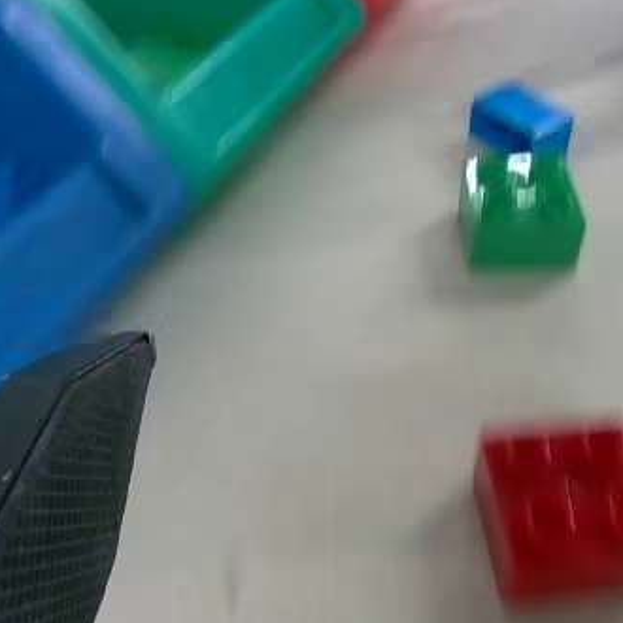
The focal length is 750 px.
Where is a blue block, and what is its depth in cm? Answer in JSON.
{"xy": [520, 116], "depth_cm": 25.2}
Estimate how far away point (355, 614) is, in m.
0.148
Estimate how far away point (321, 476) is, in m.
0.171
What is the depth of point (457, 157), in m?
0.257
